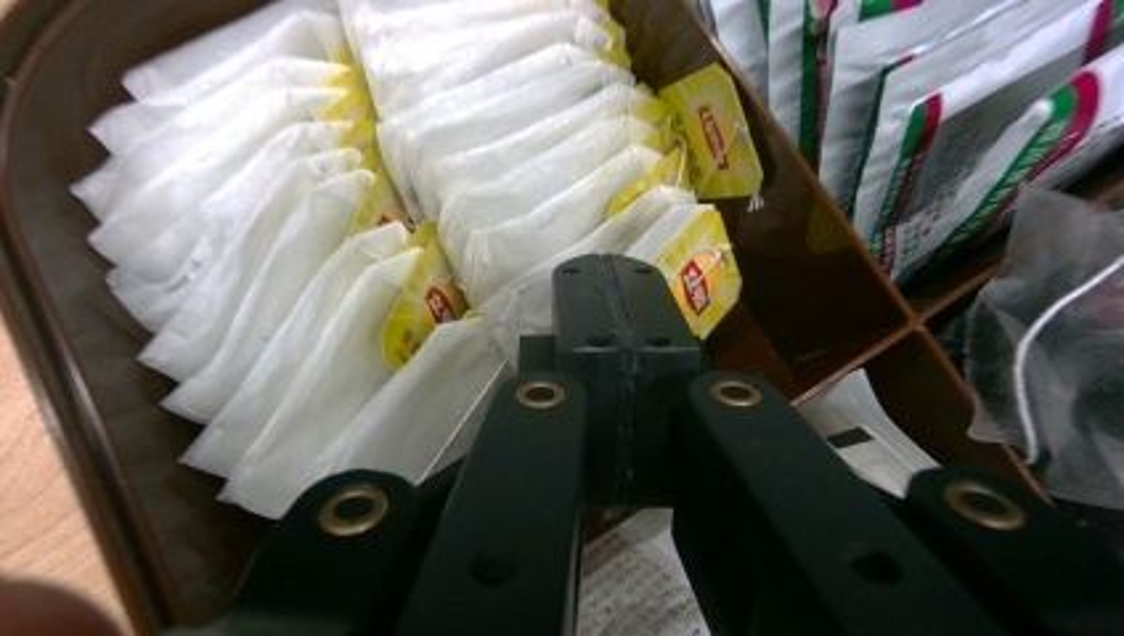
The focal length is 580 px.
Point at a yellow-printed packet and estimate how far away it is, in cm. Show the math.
Location: (701, 99)
Edge pixels: (691, 75), (737, 196)
Apparent span = sqrt((737 - 691)**2 + (196 - 75)**2) = 129 px
True span ~ 2.8 cm
Distance from the camera = focal length * true span / apparent span = 580 * 2.8 / 129 = 12.6 cm
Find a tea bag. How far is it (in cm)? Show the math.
Location: (250, 396)
Edge pixels: (195, 467), (382, 226)
Apparent span = sqrt((382 - 195)**2 + (467 - 226)**2) = 305 px
True span ~ 5.5 cm
Distance from the camera = focal length * true span / apparent span = 580 * 5.5 / 305 = 10.5 cm
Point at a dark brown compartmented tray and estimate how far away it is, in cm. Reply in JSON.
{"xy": [825, 321], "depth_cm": 12.2}
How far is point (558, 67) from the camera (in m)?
0.127
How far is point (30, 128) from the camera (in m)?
0.097
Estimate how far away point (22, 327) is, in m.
0.082
